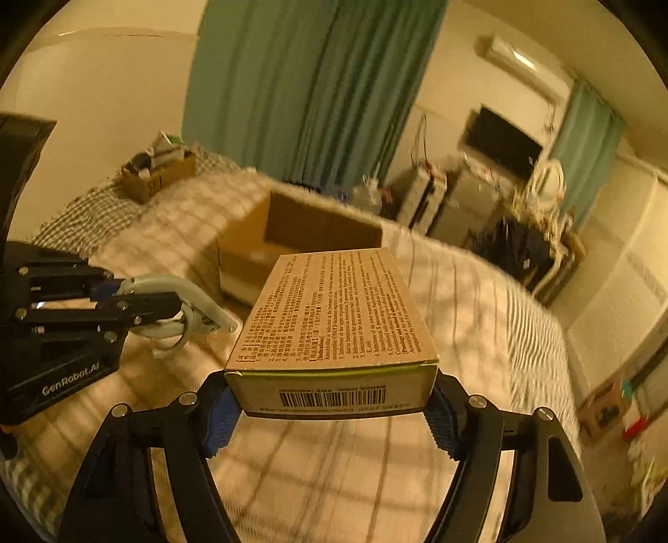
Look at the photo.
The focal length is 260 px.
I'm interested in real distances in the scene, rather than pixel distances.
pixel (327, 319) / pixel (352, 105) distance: 248 cm
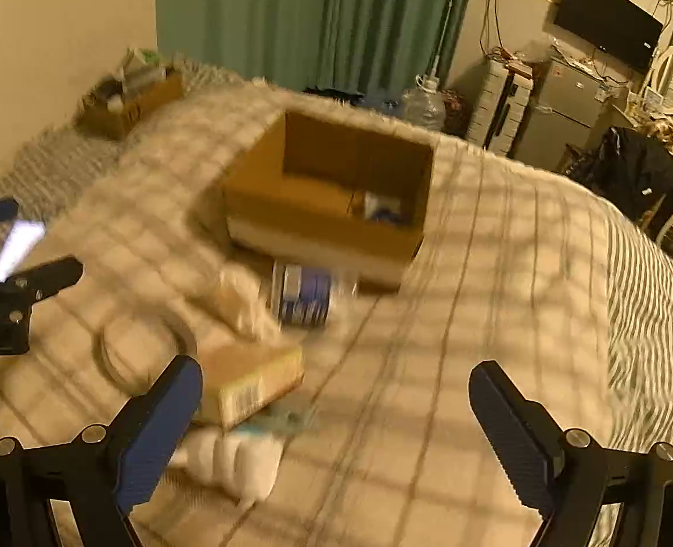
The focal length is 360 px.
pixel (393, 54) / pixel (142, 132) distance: 210 cm
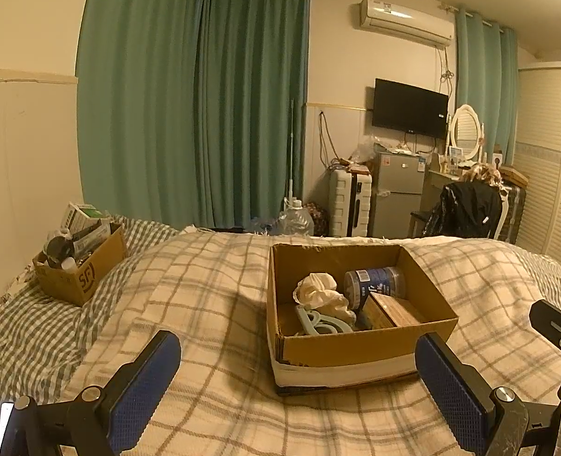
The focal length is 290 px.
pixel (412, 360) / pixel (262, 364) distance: 18 cm
